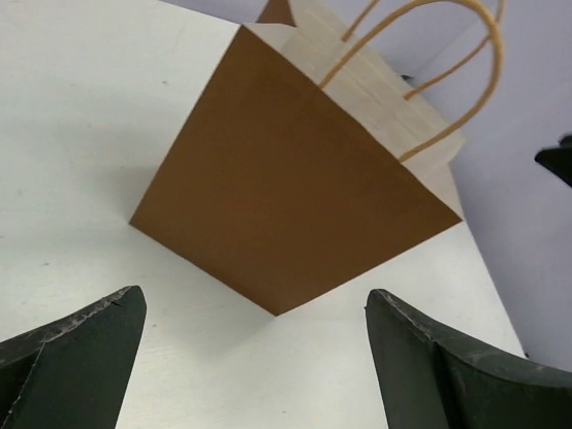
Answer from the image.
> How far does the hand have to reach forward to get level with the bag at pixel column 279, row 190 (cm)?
Approx. 17.7 centimetres
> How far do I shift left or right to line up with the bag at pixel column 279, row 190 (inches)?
Right: 0.5 inches
